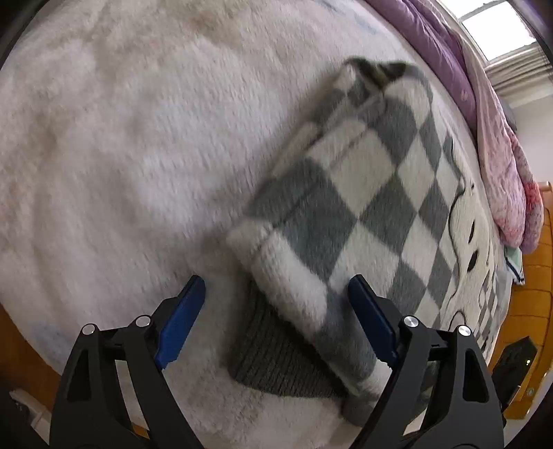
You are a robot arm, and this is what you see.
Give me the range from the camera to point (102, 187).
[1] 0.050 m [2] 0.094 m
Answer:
2
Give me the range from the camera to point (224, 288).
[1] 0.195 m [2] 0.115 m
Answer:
2
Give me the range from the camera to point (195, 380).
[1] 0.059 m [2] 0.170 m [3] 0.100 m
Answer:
3
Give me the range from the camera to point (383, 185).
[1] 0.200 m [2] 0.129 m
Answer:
2
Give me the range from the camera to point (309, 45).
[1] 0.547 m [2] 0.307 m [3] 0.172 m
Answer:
3
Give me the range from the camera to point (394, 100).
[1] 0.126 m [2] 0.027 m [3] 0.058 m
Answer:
1
